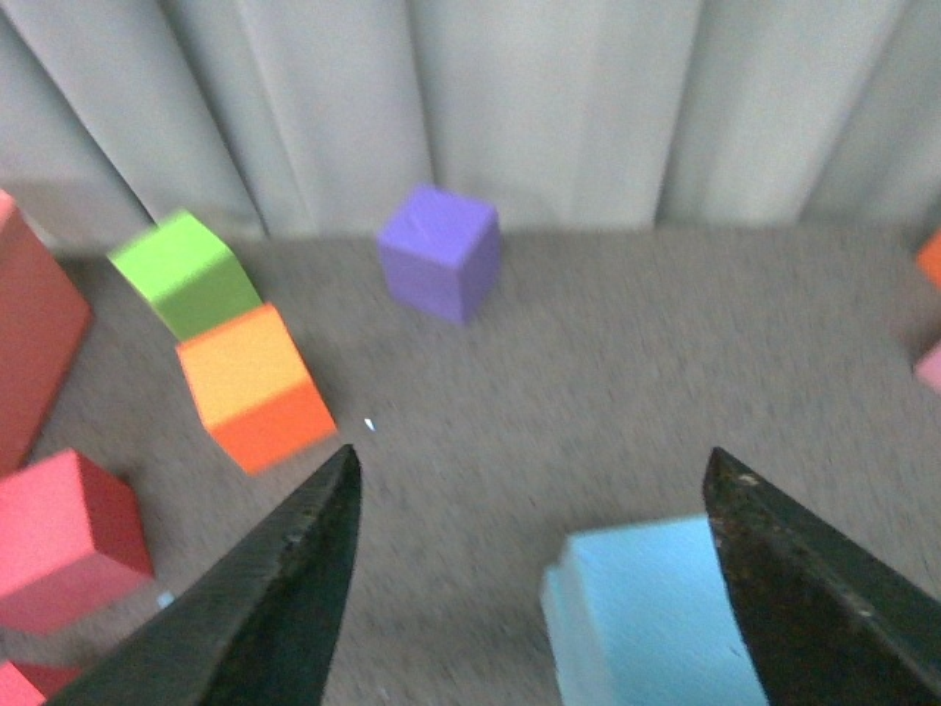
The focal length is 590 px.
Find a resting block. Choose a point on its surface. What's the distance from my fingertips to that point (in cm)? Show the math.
Where the fingertips would meet: pixel (520, 485), depth ≈ 10.2 cm
Resting block: pixel (74, 552), depth ≈ 26.7 cm
Forward = object depth - fingertip depth = 26.7 - 10.2 = 16.5 cm
Right of the fingertips ≈ -19.1 cm
Down from the fingertips ≈ 6.6 cm
Distance = sqrt(forward^2 + right^2 + down^2) = sqrt(16.5^2 + (-19.1)^2 + 6.6^2) = 26.1 cm
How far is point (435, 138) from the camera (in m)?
0.403
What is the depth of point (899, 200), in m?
0.429
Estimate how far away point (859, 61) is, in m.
0.336
